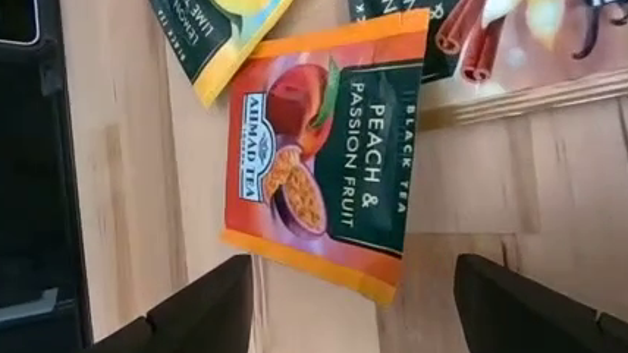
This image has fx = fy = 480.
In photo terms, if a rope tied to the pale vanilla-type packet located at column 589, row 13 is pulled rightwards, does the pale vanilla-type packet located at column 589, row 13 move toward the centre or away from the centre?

Away from the centre.

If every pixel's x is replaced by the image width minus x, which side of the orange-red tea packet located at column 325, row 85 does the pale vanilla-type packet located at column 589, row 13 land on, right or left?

Left.

